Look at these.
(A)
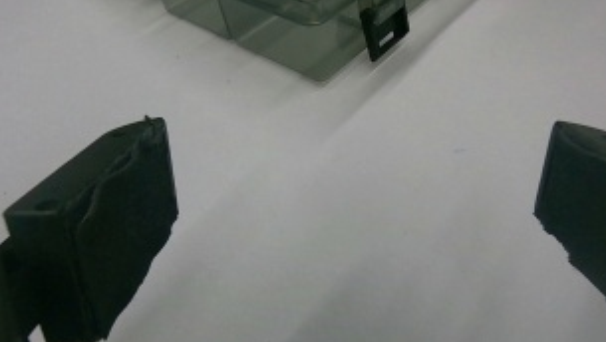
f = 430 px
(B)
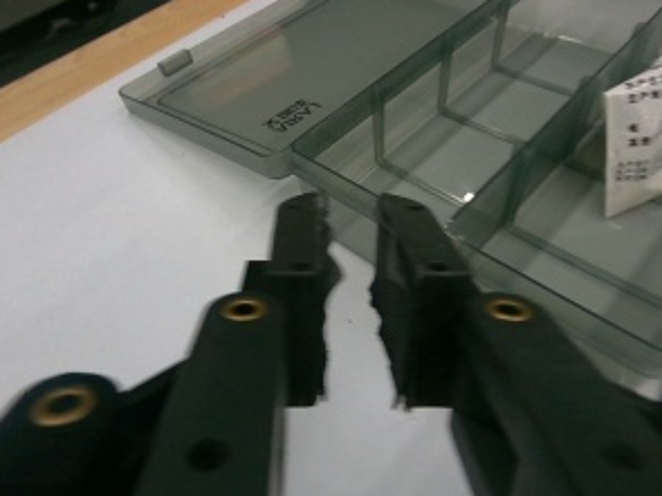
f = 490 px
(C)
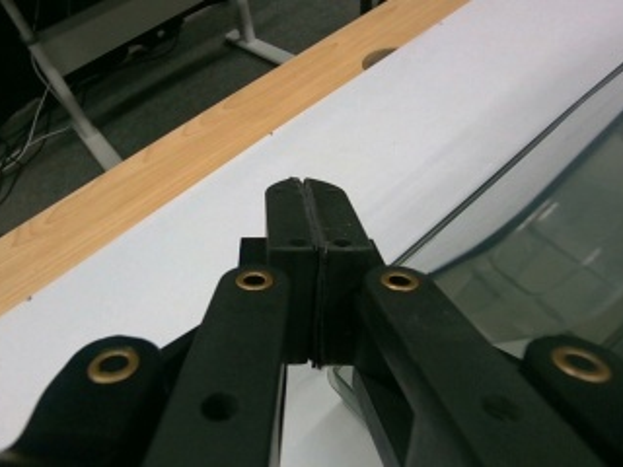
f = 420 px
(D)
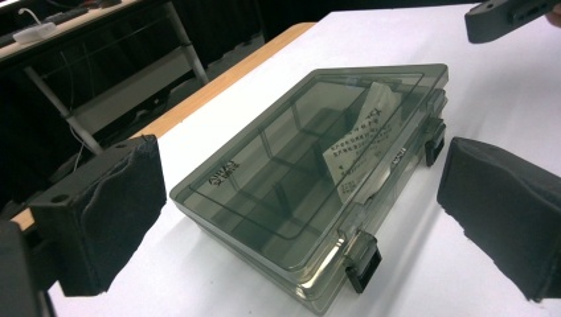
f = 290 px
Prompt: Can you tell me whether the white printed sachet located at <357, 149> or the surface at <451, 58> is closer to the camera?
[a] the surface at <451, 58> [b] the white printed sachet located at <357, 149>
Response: b

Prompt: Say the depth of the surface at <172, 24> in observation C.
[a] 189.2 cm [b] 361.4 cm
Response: a

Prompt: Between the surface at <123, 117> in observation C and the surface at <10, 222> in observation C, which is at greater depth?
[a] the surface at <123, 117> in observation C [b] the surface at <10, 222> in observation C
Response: a

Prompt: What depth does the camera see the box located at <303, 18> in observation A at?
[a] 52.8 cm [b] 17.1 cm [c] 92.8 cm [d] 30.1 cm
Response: b

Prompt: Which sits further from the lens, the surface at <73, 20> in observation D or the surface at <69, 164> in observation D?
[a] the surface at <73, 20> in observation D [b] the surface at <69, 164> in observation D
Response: b

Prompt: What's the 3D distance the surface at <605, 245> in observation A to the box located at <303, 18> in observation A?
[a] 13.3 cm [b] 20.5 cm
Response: a

